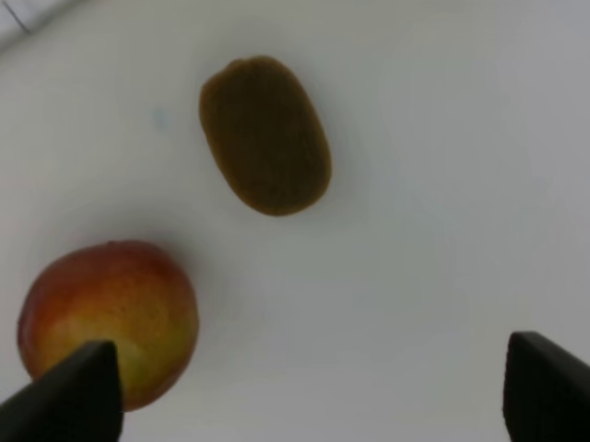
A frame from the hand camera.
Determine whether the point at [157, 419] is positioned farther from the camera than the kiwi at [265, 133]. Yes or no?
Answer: Yes
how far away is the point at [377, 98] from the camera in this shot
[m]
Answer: 0.312 m
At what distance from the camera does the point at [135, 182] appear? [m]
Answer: 0.282 m
